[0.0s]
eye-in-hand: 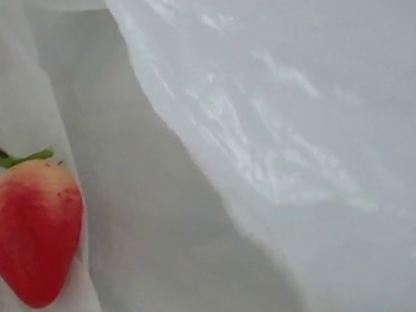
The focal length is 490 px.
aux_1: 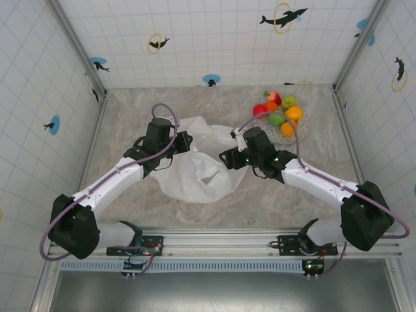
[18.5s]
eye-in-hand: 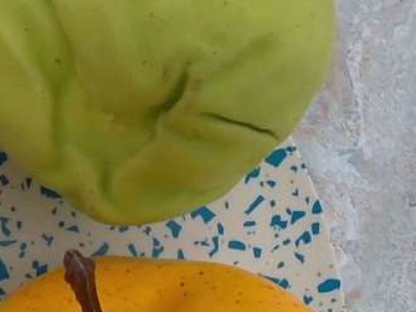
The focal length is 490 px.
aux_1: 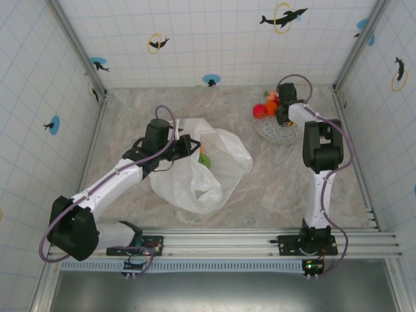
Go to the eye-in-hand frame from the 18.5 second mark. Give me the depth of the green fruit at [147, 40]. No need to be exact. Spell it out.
Seven centimetres
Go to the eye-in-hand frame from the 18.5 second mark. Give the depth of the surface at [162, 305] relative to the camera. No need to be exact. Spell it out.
Eight centimetres
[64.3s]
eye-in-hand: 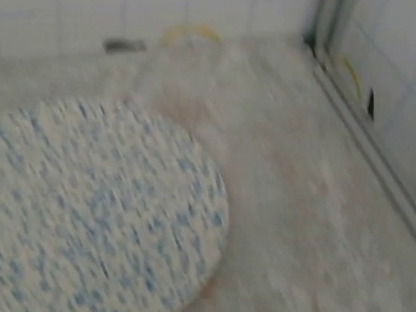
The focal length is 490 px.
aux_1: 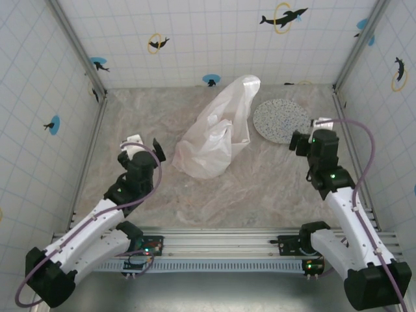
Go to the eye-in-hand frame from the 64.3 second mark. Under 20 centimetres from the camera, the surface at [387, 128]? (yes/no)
No
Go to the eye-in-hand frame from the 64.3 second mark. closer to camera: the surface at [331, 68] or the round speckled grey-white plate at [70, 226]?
The round speckled grey-white plate at [70, 226]
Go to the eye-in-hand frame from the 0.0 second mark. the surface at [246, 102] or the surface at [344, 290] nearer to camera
The surface at [344, 290]
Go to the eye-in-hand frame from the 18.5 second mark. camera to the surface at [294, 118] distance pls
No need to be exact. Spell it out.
Nine centimetres
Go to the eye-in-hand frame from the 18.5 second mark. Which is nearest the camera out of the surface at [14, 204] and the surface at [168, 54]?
The surface at [168, 54]
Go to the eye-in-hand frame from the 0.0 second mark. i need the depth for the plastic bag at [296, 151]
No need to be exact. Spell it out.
Twenty-seven centimetres
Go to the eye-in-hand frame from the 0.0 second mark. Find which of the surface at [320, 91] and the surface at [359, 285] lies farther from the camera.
The surface at [320, 91]
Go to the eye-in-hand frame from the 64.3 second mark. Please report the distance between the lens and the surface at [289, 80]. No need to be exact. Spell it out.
Fifty-four centimetres
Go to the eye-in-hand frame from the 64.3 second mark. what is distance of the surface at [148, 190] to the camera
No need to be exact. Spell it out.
Forty centimetres
